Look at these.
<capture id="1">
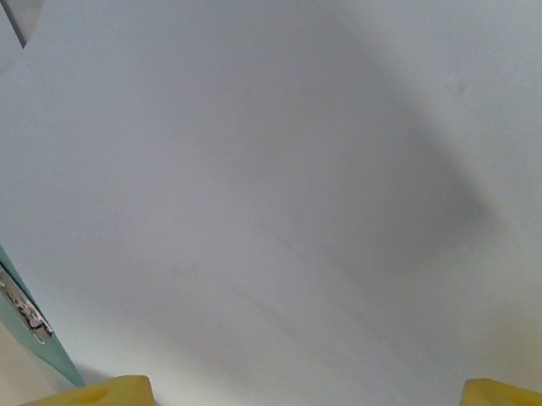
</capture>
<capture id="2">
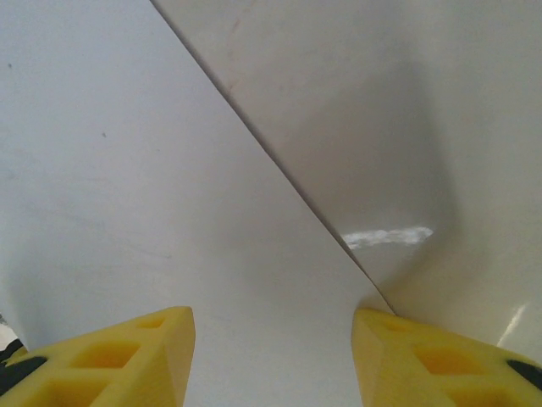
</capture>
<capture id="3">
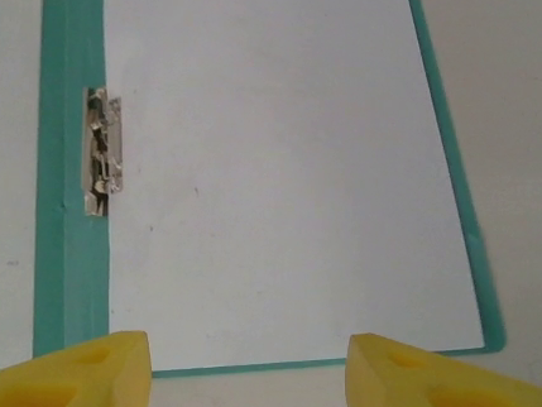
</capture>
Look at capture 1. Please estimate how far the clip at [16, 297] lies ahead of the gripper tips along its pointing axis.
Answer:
around 24.9 centimetres
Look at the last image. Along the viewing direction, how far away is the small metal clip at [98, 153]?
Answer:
around 34.6 centimetres
